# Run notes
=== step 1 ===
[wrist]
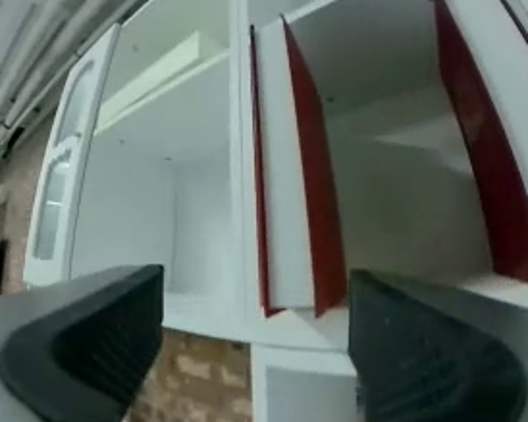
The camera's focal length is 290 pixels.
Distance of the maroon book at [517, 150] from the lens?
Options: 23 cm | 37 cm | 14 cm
14 cm
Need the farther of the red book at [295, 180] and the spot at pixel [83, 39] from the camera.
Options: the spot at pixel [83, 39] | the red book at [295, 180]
the spot at pixel [83, 39]
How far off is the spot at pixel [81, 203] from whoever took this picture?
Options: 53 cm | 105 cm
53 cm
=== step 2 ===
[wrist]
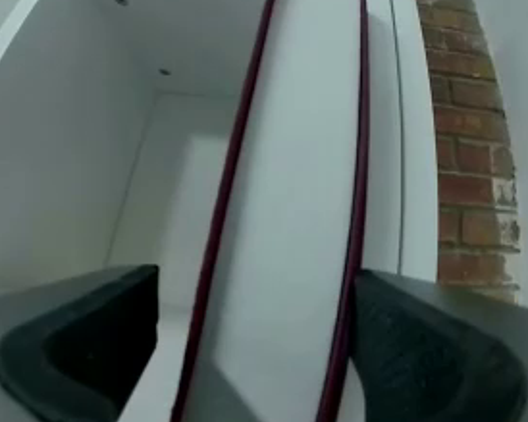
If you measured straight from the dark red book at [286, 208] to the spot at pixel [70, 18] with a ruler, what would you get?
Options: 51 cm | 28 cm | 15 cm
28 cm
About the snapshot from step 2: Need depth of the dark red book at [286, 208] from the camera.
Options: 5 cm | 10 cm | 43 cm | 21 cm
10 cm
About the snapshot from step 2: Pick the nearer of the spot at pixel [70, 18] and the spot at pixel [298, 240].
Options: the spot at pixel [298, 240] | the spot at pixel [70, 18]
the spot at pixel [298, 240]
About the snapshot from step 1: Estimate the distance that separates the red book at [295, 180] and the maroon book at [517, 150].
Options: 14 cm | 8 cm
14 cm
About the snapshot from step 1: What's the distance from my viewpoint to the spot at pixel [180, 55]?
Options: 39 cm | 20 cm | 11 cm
39 cm
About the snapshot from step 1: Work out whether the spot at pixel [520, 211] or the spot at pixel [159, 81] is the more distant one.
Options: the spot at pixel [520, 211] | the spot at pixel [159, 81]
the spot at pixel [159, 81]
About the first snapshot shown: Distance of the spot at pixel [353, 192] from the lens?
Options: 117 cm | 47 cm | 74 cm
47 cm
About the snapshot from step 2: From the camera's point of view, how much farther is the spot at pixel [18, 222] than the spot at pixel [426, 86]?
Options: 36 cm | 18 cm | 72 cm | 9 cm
9 cm
